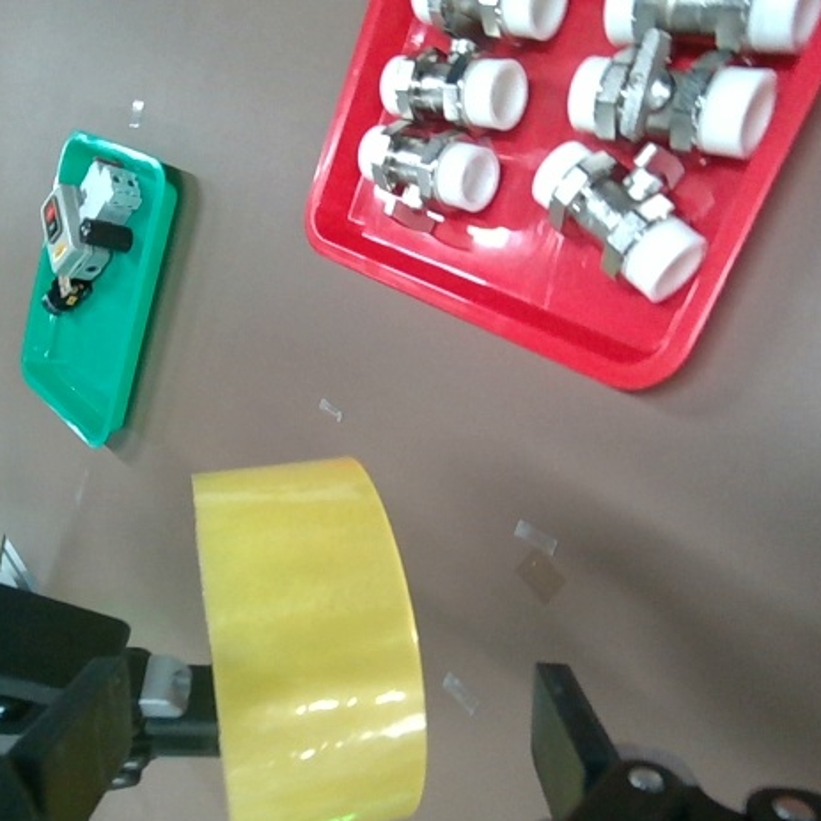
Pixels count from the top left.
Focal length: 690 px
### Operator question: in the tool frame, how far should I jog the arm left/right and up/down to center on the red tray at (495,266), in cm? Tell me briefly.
It's 9.1 centimetres right and 13.4 centimetres up.

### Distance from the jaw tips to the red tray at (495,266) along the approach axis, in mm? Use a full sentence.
The red tray at (495,266) lies ahead of the gripper tips, along the gripper axis, by 326 millimetres.

